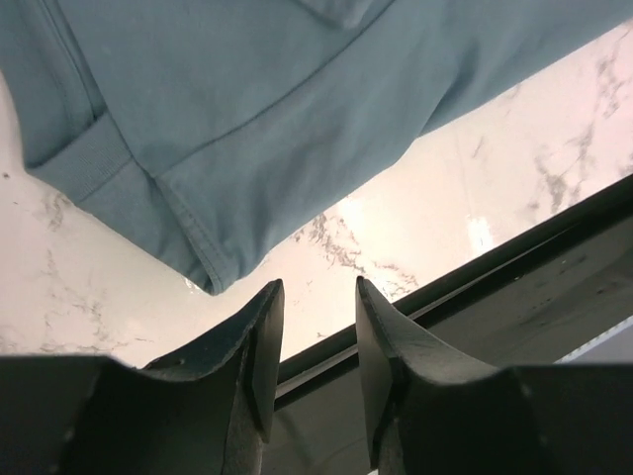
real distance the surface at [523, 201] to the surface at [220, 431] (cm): 27
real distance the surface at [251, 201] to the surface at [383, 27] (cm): 11
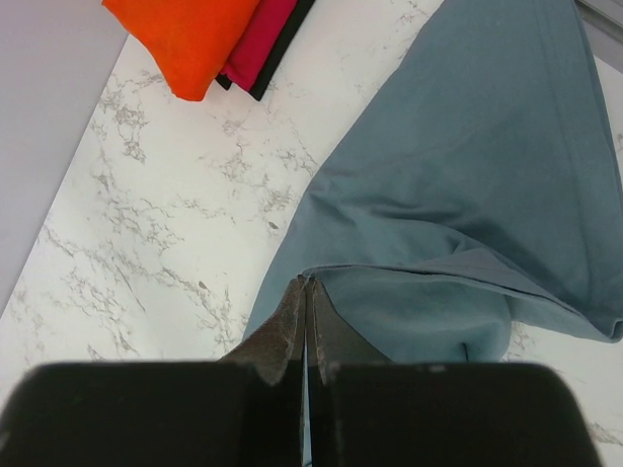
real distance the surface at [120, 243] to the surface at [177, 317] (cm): 15
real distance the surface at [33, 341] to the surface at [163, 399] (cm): 85
